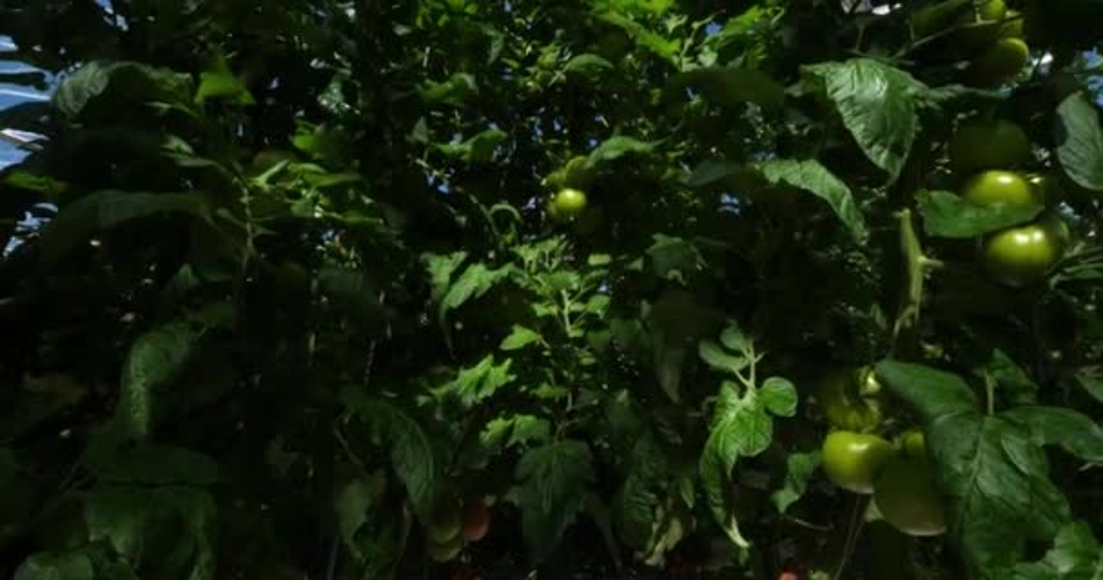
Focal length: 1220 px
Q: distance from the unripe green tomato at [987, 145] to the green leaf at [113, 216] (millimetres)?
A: Estimated: 740 millimetres.
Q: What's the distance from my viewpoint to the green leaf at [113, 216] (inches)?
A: 39.5 inches, roughly.
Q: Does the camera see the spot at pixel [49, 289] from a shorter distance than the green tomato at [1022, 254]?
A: no
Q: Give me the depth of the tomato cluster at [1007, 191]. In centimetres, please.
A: I'd say 102.1 centimetres.
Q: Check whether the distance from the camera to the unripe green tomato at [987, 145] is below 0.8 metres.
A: no
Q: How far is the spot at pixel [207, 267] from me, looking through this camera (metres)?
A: It's about 1.139 metres away.
